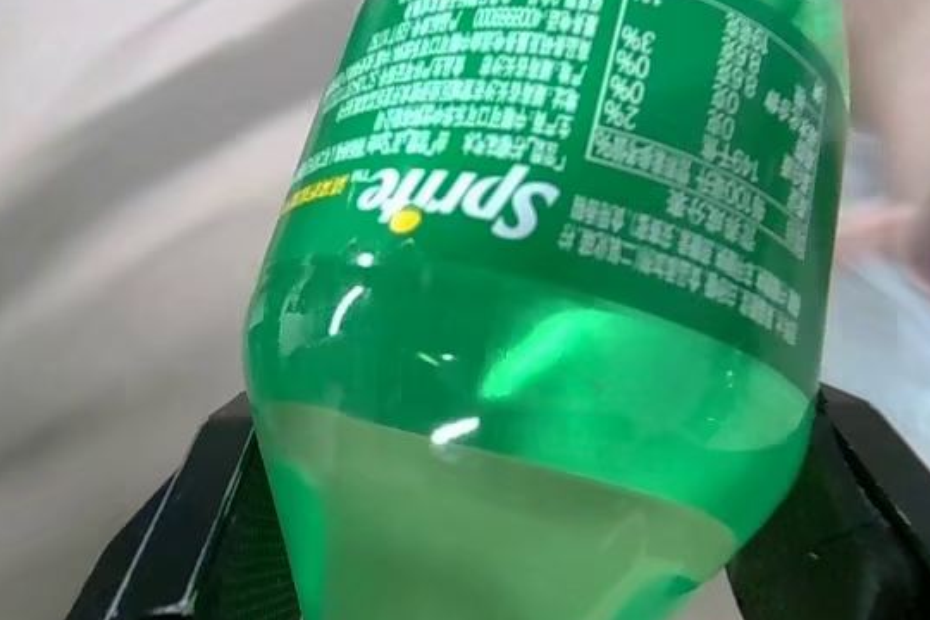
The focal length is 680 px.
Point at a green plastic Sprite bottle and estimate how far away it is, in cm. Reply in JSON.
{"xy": [562, 267], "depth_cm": 5.3}
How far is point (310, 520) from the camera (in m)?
0.061
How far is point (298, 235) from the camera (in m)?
0.061
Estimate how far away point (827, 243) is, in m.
0.066
